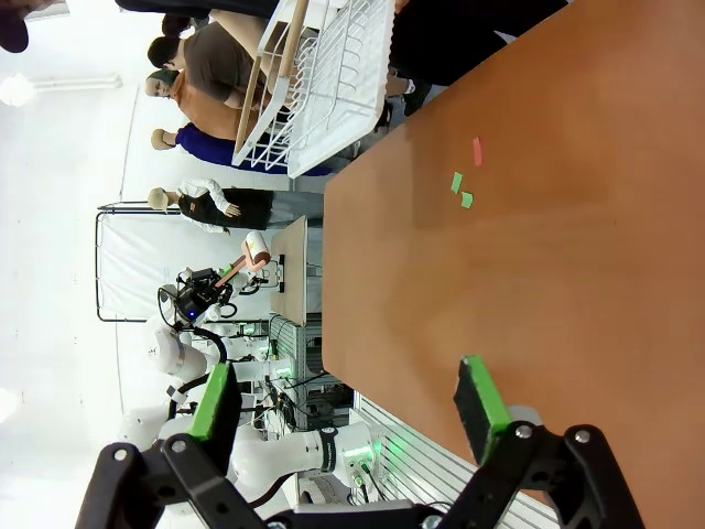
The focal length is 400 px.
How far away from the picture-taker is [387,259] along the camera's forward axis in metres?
0.831

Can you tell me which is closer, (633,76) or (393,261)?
(633,76)

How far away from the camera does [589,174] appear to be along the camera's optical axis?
0.364 meters

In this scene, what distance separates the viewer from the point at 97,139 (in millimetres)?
2815

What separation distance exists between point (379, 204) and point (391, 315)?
25.1cm

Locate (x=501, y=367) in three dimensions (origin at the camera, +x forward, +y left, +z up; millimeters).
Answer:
(493, -196, -126)

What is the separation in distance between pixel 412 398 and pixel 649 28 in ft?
2.233

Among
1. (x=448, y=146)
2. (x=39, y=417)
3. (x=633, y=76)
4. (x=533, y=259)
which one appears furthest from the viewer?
(x=39, y=417)

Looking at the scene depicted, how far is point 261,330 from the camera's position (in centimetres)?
294.0

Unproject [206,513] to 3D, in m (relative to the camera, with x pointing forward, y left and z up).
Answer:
(0.071, 0.032, -0.052)

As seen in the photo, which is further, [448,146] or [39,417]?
[39,417]

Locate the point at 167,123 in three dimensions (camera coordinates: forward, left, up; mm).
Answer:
(3046, 1609, 1287)

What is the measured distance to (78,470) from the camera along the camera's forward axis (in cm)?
260.4

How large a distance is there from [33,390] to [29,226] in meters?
1.397

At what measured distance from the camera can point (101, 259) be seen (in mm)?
2817

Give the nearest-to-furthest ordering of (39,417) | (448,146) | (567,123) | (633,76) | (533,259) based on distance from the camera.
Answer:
(633,76)
(567,123)
(533,259)
(448,146)
(39,417)

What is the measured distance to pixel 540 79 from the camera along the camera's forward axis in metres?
0.422

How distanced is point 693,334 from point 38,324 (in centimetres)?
374.9

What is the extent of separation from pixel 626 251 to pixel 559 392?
0.175 meters

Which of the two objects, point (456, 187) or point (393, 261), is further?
point (393, 261)

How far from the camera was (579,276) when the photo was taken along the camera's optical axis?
38.1 centimetres

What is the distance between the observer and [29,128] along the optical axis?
2.554m

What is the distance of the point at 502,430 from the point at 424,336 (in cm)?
59.5
